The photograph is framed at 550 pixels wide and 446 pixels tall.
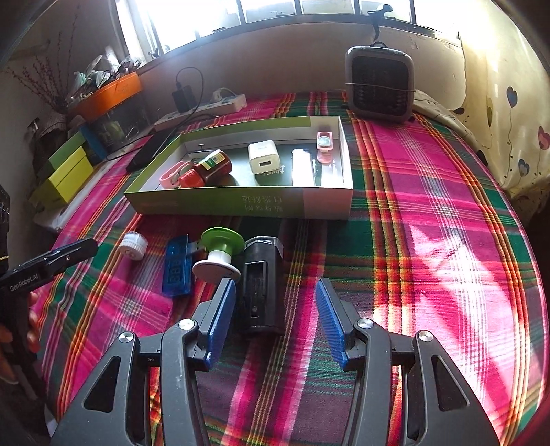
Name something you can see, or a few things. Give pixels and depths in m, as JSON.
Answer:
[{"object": "red-capped bottle", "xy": [206, 168], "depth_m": 0.208}, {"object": "white charger", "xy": [262, 161], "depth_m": 0.221}, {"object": "black block", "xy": [261, 288], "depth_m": 0.124}, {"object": "green-topped spool", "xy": [220, 252], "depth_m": 0.142}, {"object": "blue tester", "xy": [177, 269], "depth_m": 0.151}, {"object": "green tray", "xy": [240, 202], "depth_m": 0.179}]

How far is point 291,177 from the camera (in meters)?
0.217

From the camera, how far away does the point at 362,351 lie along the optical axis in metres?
0.065

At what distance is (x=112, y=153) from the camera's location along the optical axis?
49.3 cm

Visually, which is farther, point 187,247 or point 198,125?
point 198,125

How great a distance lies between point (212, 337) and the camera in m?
0.073

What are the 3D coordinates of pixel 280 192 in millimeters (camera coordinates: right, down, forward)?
(5, -29, 160)

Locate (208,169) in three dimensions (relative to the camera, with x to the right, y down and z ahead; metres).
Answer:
(-0.069, -0.063, 0.209)

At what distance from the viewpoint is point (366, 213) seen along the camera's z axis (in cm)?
17.2

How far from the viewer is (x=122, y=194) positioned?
0.287m

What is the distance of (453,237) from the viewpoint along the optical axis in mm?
137

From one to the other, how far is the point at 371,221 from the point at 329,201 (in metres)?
0.044

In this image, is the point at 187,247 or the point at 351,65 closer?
the point at 187,247

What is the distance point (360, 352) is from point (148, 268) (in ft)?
0.619

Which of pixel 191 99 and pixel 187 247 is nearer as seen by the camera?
pixel 187 247

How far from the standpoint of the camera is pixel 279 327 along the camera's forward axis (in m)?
0.113

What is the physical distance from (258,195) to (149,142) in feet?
1.295

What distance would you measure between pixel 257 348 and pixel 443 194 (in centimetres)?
23.0
